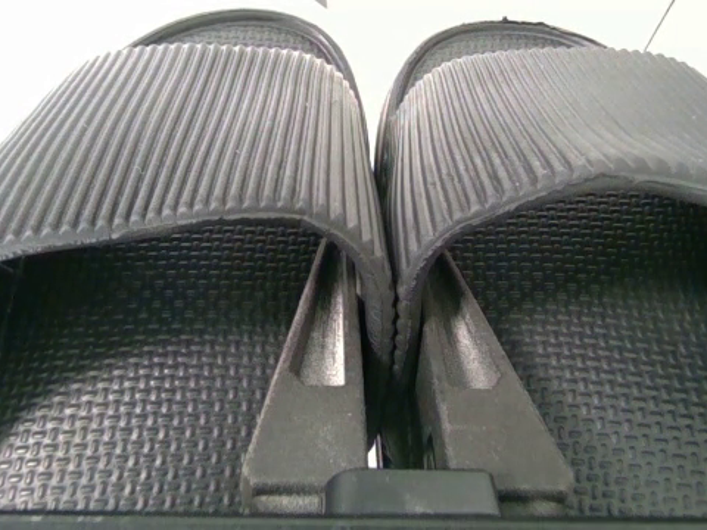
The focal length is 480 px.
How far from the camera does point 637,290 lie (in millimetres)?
119

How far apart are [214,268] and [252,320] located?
0.73 inches

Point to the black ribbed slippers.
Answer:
(245,147)

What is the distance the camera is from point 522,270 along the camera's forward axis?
0.396 feet

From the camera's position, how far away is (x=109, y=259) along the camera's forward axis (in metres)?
0.11

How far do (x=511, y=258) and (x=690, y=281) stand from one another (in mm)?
44

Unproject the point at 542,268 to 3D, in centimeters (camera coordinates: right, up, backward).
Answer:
(4.7, -0.1, -12.1)

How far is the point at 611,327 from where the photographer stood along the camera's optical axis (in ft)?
0.37

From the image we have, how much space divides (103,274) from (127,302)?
10 millimetres

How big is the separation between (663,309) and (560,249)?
1.08 inches

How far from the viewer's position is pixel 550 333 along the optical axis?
110 mm

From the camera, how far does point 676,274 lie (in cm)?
12.1

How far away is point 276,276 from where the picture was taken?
0.12 m

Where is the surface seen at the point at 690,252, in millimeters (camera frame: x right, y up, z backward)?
(87, 3, -125)

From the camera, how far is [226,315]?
0.11 metres
